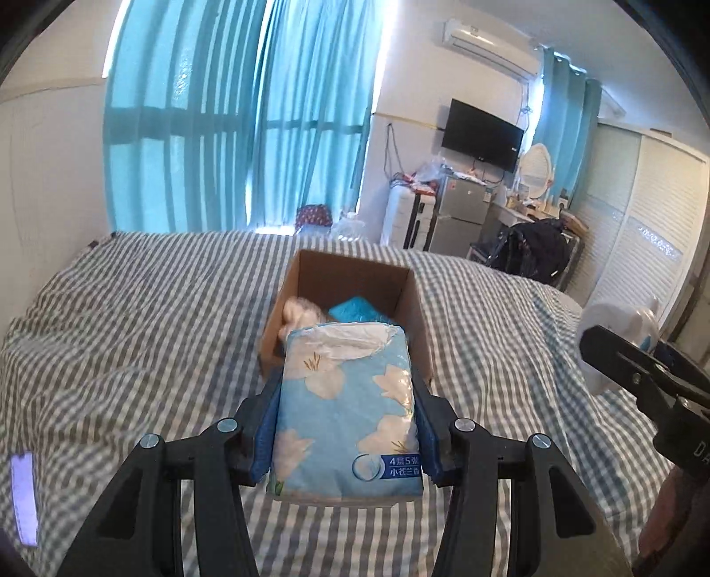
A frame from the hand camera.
estimated 3D distance, point <277, 468> to point <525, 149>:
271 centimeters
point <281, 187> depth:
213 centimeters
point <277, 468> camera depth:
8 centimeters
